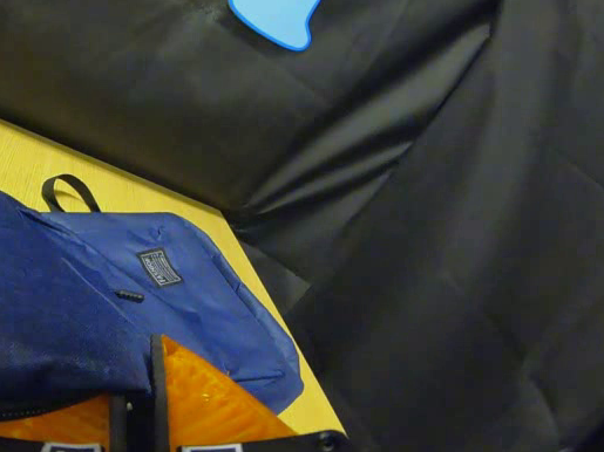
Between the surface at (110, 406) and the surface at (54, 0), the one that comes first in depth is the surface at (110, 406).
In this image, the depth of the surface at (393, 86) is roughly 771 mm.
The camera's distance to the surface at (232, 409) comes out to 99 mm.
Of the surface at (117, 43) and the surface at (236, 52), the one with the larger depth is the surface at (236, 52).
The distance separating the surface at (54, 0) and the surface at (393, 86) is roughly 687 mm.
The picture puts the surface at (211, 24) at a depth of 468 mm.
